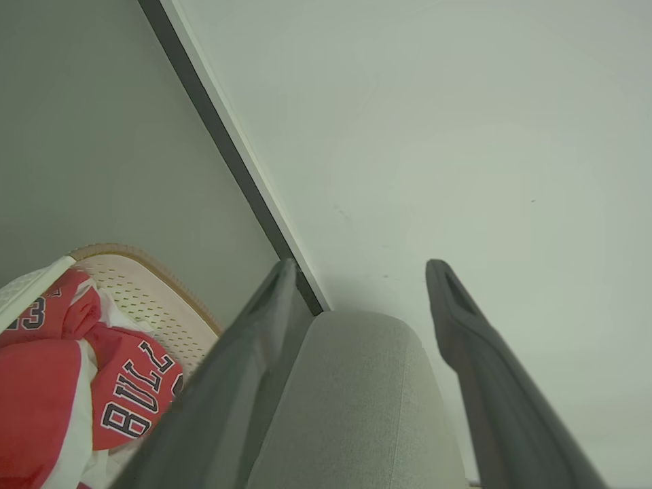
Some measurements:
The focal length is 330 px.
Q: How far off is pixel (417, 56) from pixel (515, 69)? I need it in cm. Number only.
A: 15.4
Q: How far off is pixel (208, 255) from pixel (563, 408)? I need it in cm. Number only.
A: 107.4
Q: How far off is pixel (187, 51) from pixel (306, 60)? I need it in cm. Number only.
A: 20.8
Q: pixel (187, 51) further than 100 cm from cam
A: no
Q: How much more distant from the viewpoint is pixel (563, 408) than pixel (306, 60)? I need it in cm. Number only.
A: 32.3
Q: State how much farther from the camera pixel (606, 396) is than pixel (515, 69). I need it in cm. Number only.
A: 35.4
Q: Which is nearer in depth, pixel (208, 255) or pixel (417, 56)?
A: pixel (417, 56)
